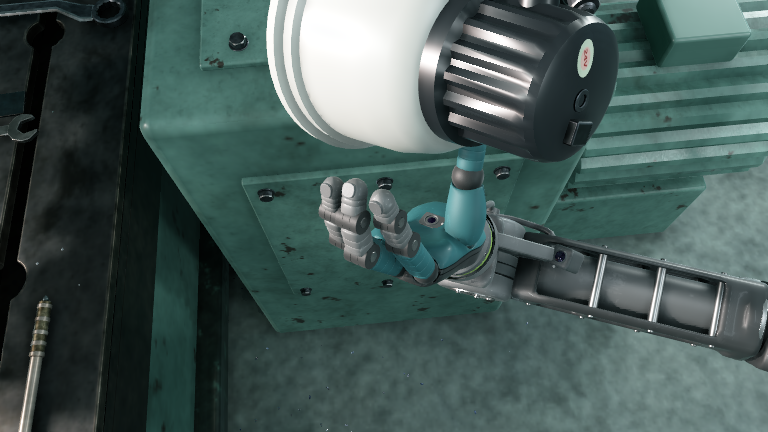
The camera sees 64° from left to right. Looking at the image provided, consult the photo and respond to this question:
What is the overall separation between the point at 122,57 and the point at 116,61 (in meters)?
0.012

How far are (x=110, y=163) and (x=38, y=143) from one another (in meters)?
0.123

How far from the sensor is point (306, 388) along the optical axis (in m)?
1.564

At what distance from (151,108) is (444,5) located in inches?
21.76

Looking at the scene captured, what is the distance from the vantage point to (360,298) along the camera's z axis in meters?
1.409

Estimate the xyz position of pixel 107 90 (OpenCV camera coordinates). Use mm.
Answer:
(-442, -200, 983)

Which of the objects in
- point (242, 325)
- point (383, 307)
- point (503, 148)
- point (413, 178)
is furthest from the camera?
point (242, 325)

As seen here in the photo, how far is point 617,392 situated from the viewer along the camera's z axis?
1549 mm

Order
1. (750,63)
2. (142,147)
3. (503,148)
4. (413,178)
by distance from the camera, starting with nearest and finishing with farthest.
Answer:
(503,148), (413,178), (142,147), (750,63)

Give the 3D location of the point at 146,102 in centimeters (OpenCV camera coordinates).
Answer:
(-29.2, -13.9, 75.7)

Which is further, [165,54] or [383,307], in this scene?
[383,307]

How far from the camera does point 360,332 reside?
1.623m

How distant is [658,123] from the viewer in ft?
3.973

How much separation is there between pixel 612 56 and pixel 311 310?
123.4 centimetres

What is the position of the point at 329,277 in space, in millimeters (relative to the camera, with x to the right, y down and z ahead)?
(-109, 122, 1226)

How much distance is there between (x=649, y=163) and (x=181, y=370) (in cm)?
111.4

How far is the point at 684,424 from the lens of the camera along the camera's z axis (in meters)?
1.514

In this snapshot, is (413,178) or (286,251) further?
(286,251)

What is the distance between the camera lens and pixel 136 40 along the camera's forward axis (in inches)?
41.08

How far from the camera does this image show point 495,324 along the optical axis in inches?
64.06

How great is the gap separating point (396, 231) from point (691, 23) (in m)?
1.025

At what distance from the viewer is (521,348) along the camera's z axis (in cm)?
159.9

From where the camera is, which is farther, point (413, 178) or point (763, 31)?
point (763, 31)
